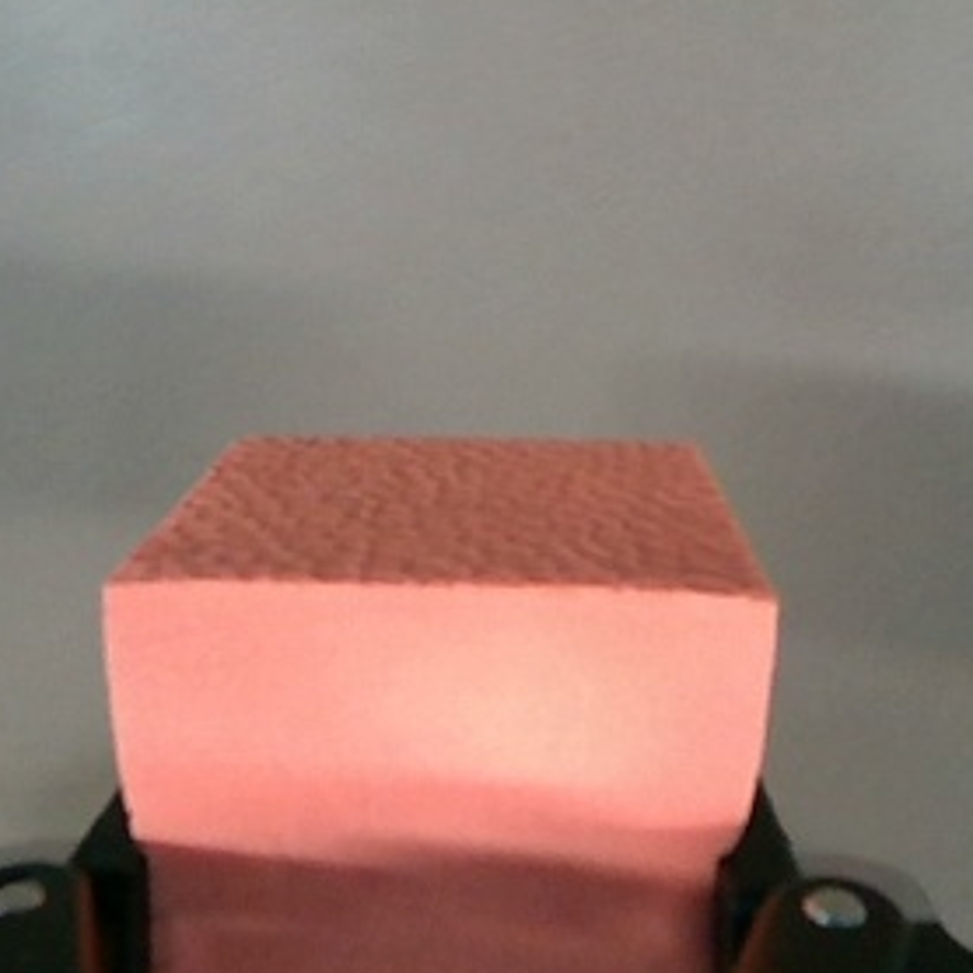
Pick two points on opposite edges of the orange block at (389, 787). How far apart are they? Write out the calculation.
Physical size ≈ 5.7 cm
Endpoints: (124, 787), (754, 787)
Apparent size = 754 − 124 = 630 px
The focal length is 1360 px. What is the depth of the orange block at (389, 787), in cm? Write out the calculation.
Depth = focal length × physical size / apparent size = 1360 × 5.7 / 630 = 12.3 cm
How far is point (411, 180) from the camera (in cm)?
34.8
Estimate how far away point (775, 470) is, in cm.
35.0
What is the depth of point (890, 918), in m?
0.114
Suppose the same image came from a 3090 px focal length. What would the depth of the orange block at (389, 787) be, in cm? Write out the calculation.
Depth = focal length × physical size / apparent size = 3090 × 5.7 / 630 = 28.0 cm
